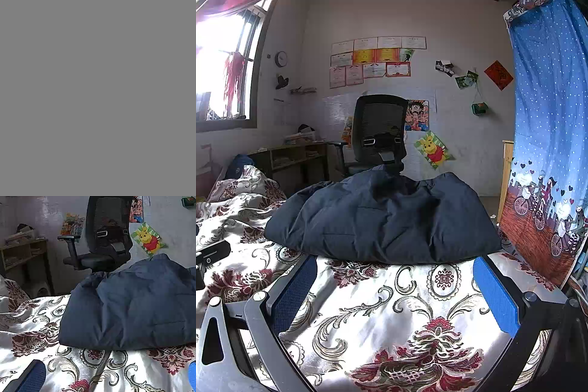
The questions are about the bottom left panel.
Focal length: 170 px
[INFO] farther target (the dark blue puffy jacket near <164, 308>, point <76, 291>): point <76, 291>
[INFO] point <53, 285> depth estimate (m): 2.2
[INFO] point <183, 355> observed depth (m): 0.3
